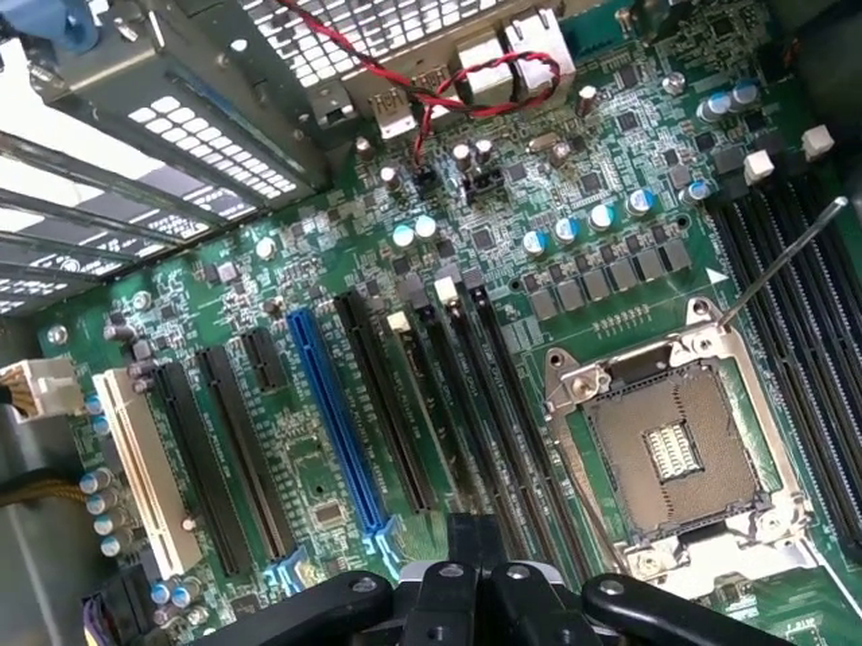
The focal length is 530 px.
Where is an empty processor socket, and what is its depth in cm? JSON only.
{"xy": [667, 451], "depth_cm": 20.0}
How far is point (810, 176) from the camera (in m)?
0.19
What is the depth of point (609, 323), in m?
0.20
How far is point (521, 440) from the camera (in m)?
0.20
